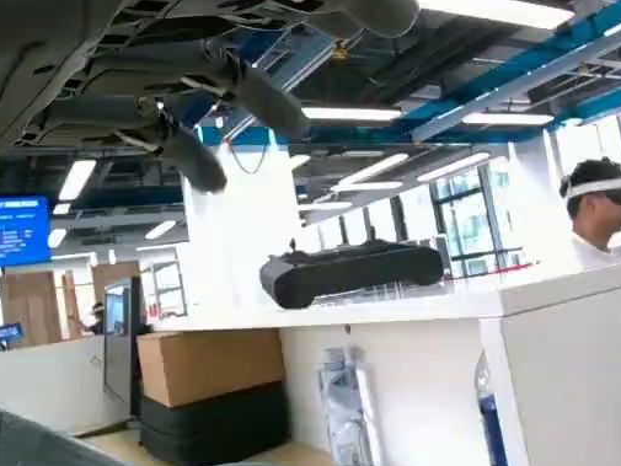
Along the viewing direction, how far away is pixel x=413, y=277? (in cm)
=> 59.3 cm
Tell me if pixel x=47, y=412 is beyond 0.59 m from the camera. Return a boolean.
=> true
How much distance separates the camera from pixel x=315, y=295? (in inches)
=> 21.4 in
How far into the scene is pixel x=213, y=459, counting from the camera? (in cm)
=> 88.3 cm
